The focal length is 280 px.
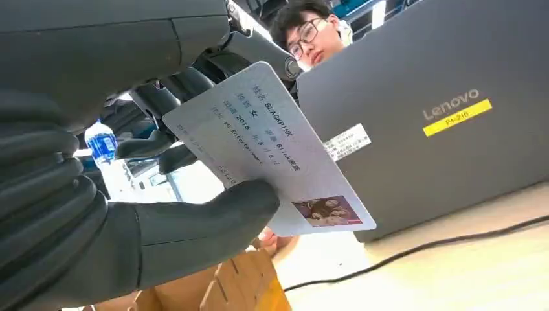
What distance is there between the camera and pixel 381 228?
37.7 centimetres
